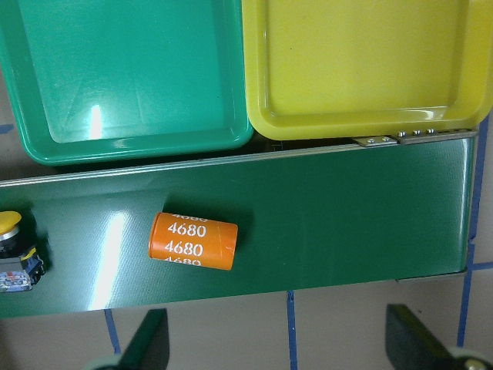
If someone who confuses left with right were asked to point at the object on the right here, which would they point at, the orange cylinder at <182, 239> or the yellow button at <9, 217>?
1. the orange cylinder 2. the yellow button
2
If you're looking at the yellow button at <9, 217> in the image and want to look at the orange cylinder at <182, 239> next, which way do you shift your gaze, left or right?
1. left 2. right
2
